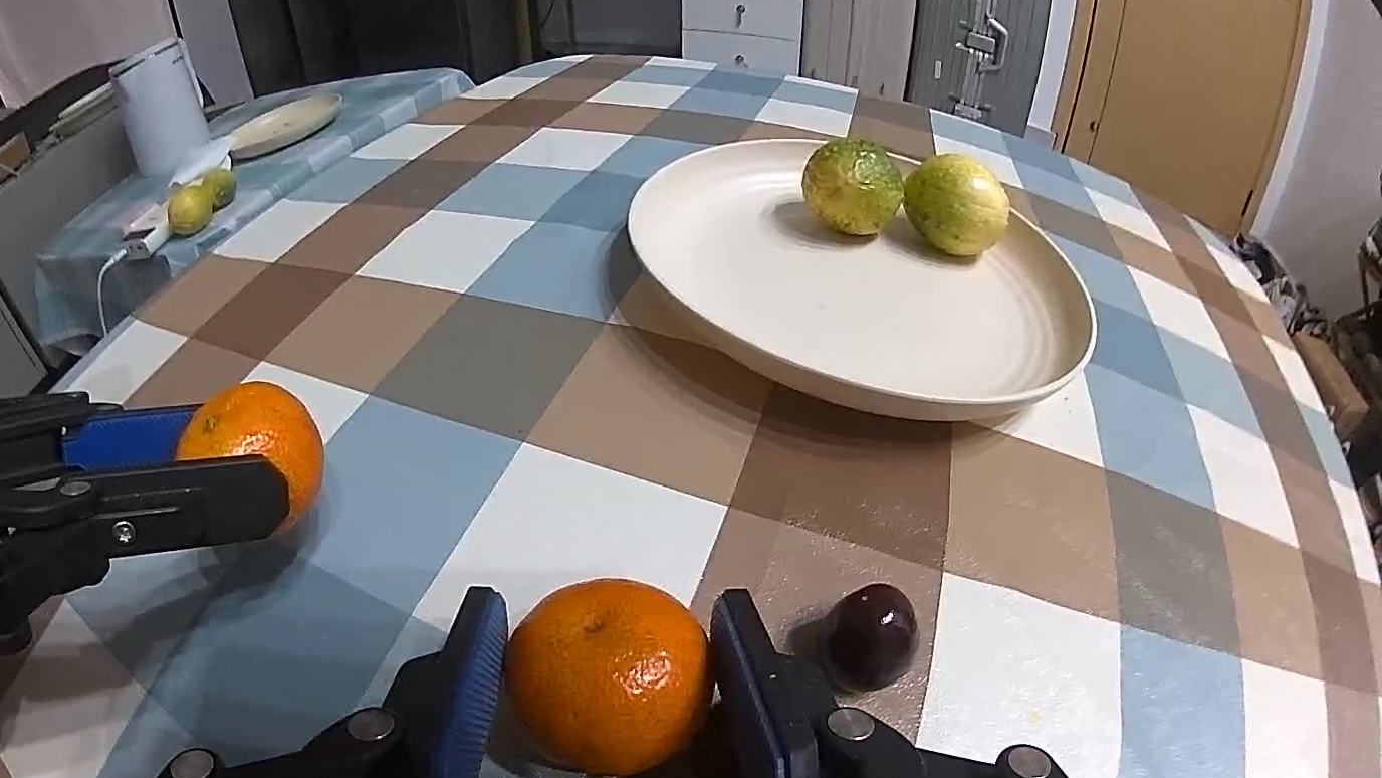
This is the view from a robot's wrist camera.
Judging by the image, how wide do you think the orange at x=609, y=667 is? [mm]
About 39 millimeters.

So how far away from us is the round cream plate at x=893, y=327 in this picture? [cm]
About 21.7 centimeters.

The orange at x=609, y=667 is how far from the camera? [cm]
About 10.6 centimeters.

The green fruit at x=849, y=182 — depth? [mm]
About 226 millimeters.

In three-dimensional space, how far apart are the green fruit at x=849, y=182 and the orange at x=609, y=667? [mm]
About 220 millimeters.

